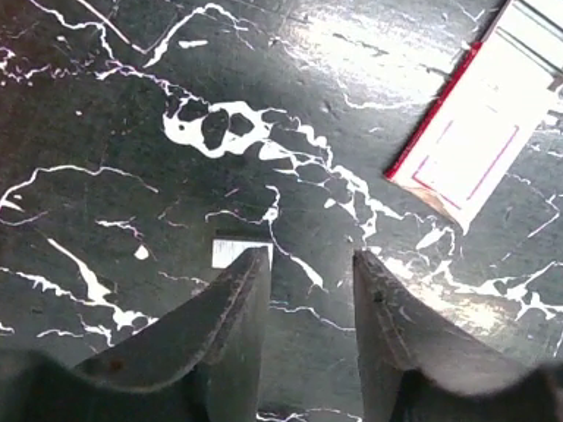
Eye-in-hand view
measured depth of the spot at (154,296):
25.5 centimetres
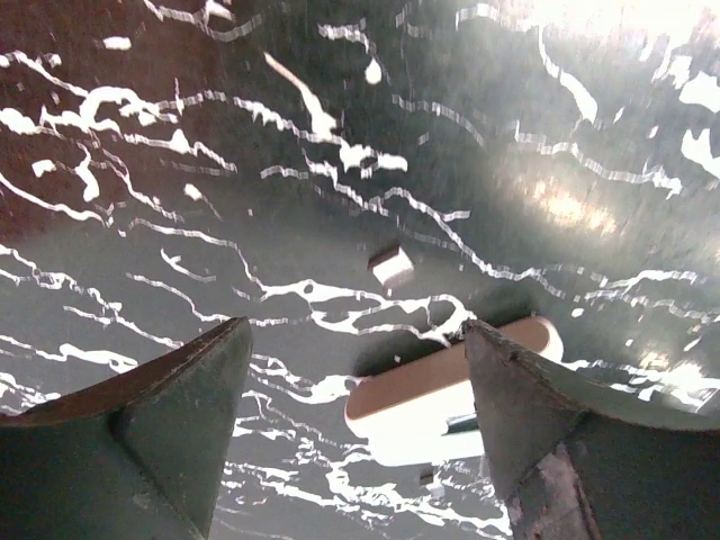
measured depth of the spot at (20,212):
20.3 centimetres
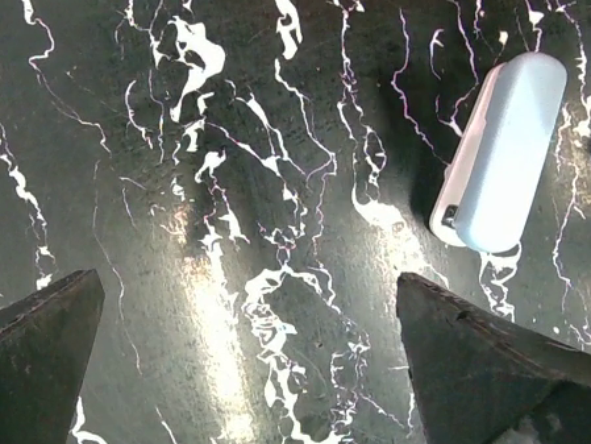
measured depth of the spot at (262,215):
30.3 centimetres
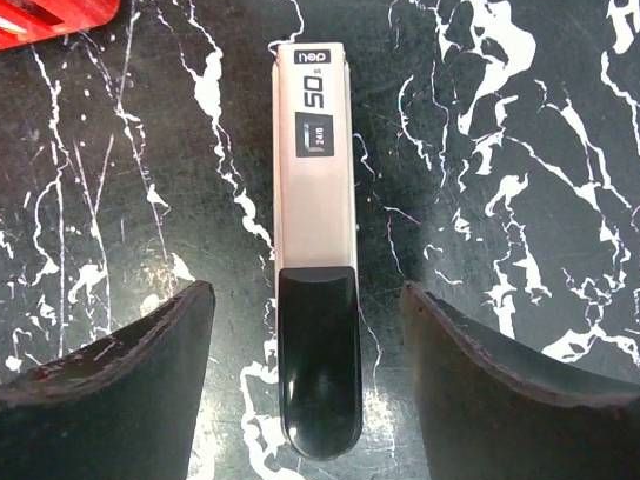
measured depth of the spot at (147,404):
9.0 centimetres
